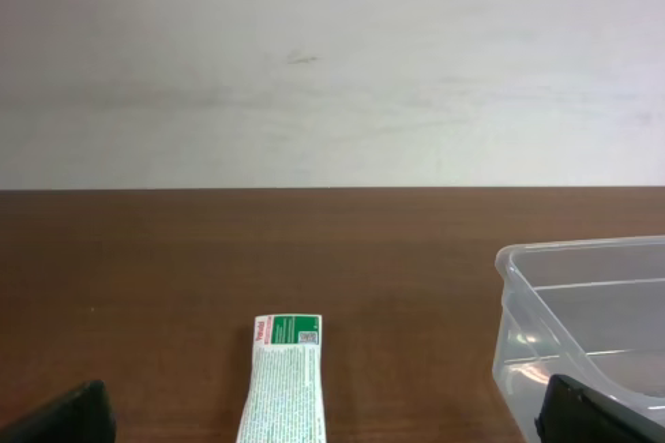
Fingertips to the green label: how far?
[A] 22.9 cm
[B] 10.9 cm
A
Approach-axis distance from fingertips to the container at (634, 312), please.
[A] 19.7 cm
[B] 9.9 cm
A
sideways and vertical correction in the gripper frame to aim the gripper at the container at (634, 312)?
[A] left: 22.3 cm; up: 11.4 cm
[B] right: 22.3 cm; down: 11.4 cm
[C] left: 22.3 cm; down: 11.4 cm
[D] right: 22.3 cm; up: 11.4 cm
B
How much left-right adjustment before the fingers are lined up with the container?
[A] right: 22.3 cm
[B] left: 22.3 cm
A
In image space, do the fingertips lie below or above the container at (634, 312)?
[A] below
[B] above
A
